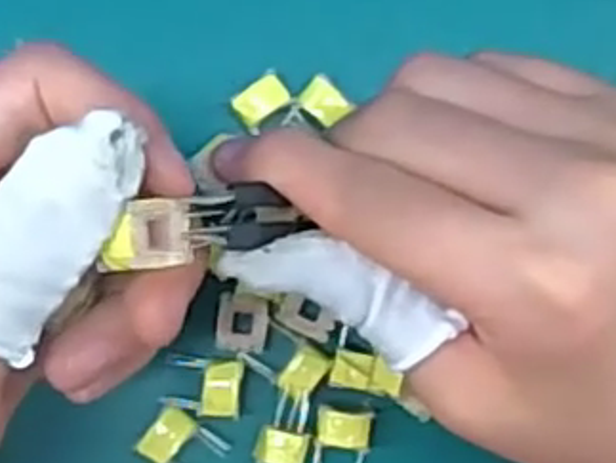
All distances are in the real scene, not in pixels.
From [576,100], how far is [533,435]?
2.91 inches

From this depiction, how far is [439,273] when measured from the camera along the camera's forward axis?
231mm

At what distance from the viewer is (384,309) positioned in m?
0.251

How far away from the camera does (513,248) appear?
0.732 ft

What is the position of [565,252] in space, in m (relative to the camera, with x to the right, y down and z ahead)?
(0.050, 0.004, 0.223)

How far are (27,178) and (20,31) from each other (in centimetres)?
12.7

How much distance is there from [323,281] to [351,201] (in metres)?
0.021

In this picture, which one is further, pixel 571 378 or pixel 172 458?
pixel 172 458

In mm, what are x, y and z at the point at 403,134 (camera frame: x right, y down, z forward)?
(20, -20, 241)

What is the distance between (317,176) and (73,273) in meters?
0.053

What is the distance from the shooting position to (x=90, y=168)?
8.80 inches

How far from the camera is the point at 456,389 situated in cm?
25.1

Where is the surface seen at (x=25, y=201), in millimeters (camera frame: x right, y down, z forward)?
(-55, -6, 227)

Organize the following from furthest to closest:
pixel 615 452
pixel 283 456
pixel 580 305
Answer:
pixel 283 456, pixel 615 452, pixel 580 305

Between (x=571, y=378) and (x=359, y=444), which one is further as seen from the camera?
(x=359, y=444)

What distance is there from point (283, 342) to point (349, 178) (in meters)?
0.107

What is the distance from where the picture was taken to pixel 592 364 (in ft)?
0.748

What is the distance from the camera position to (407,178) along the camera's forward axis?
0.237m

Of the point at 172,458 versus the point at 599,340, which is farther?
the point at 172,458

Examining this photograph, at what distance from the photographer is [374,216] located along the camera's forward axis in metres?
0.237

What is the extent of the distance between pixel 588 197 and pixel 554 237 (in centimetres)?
1.2

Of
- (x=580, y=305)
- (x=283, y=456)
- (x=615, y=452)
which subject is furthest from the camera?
(x=283, y=456)

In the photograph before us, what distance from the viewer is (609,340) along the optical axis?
0.227 metres
